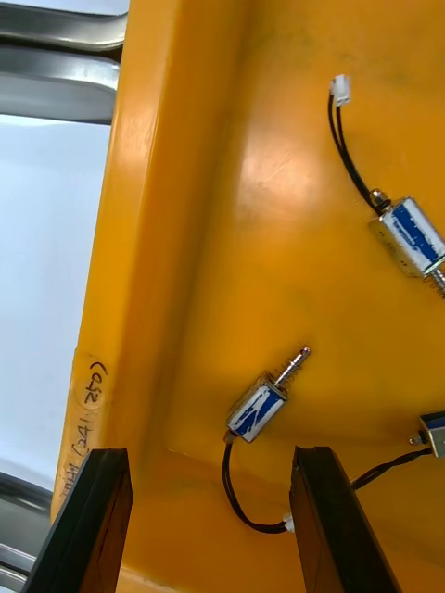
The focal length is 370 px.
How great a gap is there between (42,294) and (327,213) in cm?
15.6

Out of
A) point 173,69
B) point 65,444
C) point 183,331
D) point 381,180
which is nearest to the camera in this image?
point 173,69

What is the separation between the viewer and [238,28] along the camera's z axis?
0.500 ft

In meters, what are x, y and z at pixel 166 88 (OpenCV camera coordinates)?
(-0.014, -0.059, 0.108)

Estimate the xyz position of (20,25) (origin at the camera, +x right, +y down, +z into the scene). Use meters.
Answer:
(-0.080, -0.109, 0.149)

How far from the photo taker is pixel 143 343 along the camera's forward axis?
5.59 inches

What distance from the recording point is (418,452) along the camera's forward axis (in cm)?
16.4

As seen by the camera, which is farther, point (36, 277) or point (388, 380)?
point (36, 277)

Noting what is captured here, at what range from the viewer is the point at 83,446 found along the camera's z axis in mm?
131

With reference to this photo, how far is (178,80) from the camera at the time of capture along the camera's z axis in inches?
4.44

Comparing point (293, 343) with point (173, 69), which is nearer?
point (173, 69)

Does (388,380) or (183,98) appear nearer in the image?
(183,98)

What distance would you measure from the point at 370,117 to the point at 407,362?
0.359 ft

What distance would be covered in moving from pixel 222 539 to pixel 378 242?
0.145 meters

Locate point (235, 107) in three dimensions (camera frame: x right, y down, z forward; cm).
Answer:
(1.0, -8.1, 16.4)

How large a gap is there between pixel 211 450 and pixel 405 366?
106 millimetres

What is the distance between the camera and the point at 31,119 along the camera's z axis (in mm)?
188

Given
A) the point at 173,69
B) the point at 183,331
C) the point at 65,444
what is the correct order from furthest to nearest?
the point at 183,331
the point at 65,444
the point at 173,69

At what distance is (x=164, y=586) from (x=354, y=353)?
0.398 feet

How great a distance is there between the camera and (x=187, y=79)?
4.69 inches

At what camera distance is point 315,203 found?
0.163m

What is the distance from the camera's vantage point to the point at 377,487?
177 millimetres

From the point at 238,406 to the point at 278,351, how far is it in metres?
0.032
